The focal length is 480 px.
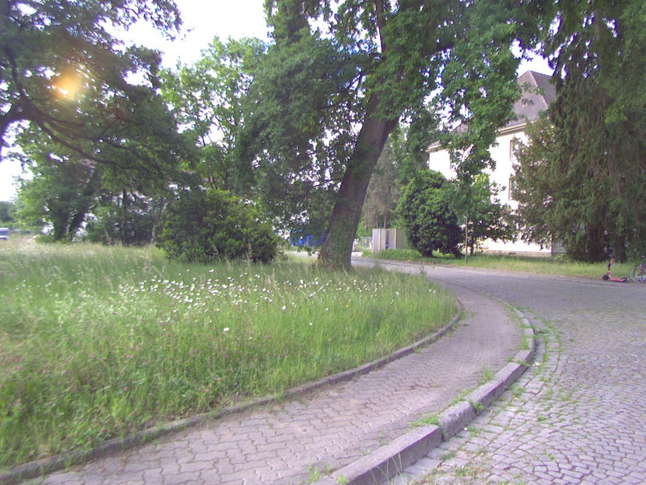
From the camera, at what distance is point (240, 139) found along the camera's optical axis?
14164 mm

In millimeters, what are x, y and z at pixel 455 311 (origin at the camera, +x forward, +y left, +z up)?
(9598, -2653, -1329)

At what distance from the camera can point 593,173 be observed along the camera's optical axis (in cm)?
3079

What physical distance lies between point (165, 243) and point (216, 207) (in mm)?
2847

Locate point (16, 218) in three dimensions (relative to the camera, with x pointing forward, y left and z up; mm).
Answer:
(40471, 25938, 1909)

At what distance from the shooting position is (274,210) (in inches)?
734

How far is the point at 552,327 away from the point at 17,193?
4223cm

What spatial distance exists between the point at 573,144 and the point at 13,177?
42.4 m

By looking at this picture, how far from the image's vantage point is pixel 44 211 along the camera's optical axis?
135ft

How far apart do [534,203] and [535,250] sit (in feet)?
35.3

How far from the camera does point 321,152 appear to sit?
18793 millimetres

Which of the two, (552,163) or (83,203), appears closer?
(552,163)

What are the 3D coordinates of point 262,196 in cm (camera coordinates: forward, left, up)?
(1701, 216, 159)

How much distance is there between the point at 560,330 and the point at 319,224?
991 centimetres

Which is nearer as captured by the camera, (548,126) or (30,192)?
(548,126)

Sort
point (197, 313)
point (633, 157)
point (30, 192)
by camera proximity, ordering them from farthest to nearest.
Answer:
point (30, 192), point (633, 157), point (197, 313)

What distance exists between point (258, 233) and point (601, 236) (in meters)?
22.1

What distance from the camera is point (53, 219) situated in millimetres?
39905

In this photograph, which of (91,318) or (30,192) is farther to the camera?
(30,192)

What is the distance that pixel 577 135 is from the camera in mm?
27980

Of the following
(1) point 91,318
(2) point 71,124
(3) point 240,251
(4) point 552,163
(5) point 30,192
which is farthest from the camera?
(5) point 30,192

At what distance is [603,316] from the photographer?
34.4 feet

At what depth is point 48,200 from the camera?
144 feet
